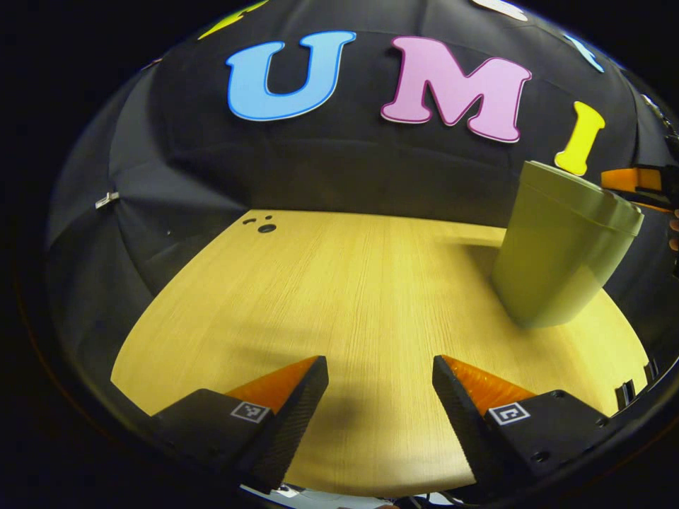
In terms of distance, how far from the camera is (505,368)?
23.2cm

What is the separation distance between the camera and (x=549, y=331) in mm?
267

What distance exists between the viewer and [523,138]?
1.195 feet

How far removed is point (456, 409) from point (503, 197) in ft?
2.148

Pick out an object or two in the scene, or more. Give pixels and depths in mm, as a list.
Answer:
- pale green desktop bin (559, 252): 199 mm
- wooden table (351, 296): 399 mm

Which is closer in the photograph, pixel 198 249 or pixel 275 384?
pixel 275 384

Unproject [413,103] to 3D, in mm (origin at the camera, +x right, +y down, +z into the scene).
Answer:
(148, -399, 392)

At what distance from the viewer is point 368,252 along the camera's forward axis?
518mm

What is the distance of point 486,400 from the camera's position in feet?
0.229

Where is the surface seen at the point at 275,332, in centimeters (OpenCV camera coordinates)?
(-10.6, 13.8, 33.1)

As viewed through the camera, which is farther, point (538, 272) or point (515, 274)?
point (515, 274)

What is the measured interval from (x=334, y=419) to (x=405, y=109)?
2.162 feet

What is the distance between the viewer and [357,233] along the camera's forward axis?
23.53 inches

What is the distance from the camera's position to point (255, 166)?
22.75 inches

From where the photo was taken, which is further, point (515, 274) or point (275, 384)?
point (515, 274)

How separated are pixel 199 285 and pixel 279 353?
0.268m

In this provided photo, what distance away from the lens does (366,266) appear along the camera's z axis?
0.475m

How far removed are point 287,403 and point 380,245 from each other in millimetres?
489
